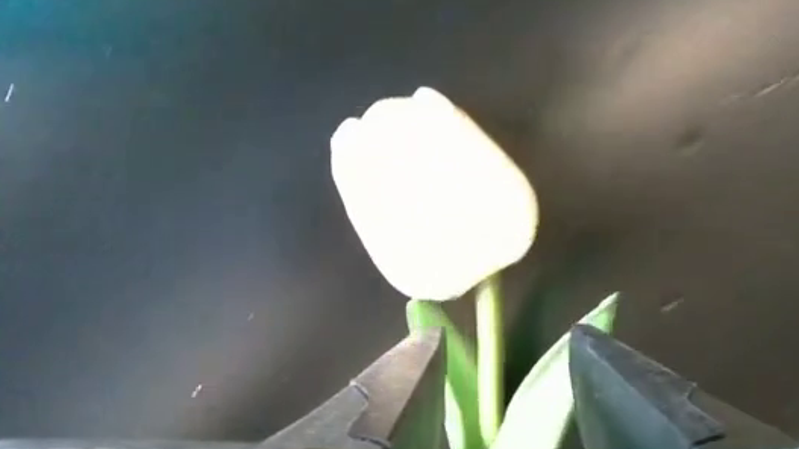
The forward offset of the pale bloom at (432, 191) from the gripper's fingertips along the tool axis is 0.013 m.
